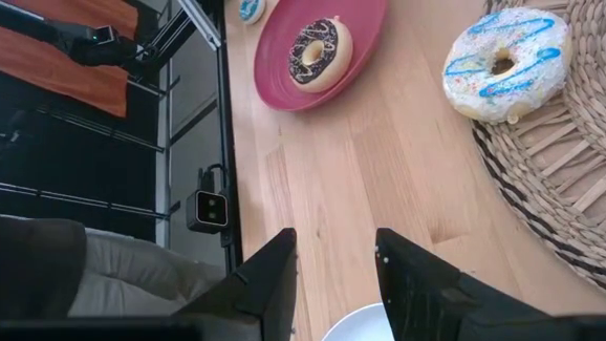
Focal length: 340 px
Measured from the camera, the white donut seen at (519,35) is two hundred thirty-four millimetres away.
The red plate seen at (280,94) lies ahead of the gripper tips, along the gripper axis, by three hundred fifty-two millimetres.
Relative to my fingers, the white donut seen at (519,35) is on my right.
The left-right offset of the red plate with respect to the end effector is fifty millimetres left.
